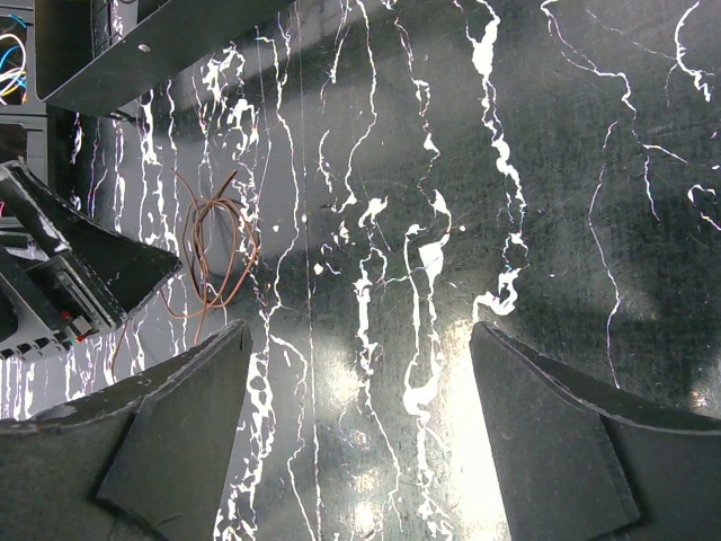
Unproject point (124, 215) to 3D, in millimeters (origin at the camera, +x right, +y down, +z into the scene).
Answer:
(-236, -58, 430)

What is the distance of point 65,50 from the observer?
0.410 m

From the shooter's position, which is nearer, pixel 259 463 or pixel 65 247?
pixel 65 247

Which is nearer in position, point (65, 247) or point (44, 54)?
point (65, 247)

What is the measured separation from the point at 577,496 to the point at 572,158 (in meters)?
0.163

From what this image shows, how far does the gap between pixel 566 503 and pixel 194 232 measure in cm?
34.1

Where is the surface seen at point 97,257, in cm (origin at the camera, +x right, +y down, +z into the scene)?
(-15.9, -1.1, 26.0)

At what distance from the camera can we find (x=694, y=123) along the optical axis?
0.172 meters

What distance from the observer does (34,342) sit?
24.3 cm

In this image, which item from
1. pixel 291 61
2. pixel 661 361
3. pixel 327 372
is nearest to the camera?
pixel 661 361

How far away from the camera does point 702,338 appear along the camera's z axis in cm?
16.9

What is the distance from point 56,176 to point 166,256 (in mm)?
287

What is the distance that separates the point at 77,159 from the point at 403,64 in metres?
0.428

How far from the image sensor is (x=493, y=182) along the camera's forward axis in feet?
0.716

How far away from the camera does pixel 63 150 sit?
0.501 metres

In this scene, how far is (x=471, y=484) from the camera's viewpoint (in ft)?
0.721

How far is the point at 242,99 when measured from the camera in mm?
333
